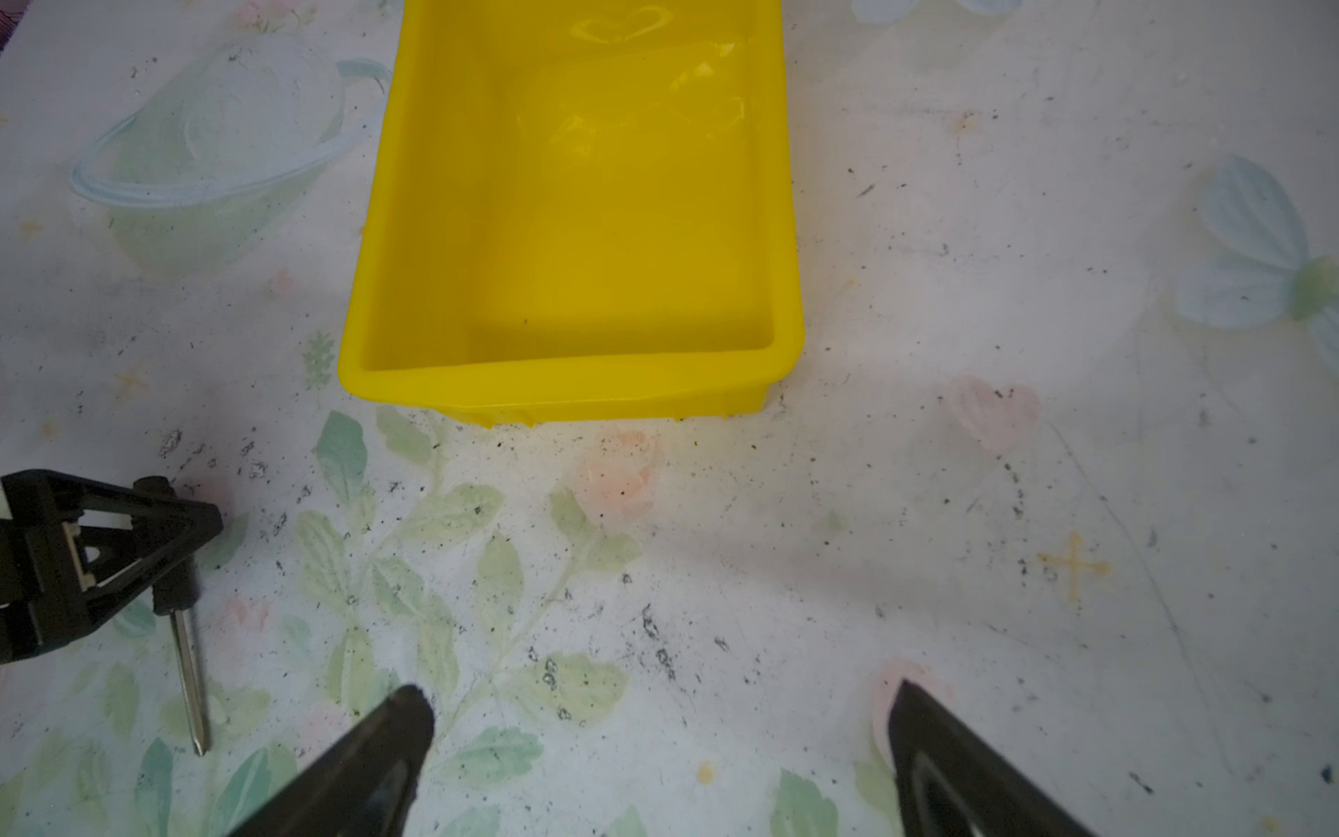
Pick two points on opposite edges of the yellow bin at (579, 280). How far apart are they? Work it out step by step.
Real span ≈ 17.6 cm
Edges: (369, 212), (792, 212)
Span in pixels = 792 - 369 = 423 px
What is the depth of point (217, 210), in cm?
32.7
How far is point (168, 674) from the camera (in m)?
0.254
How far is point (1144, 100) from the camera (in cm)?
23.1
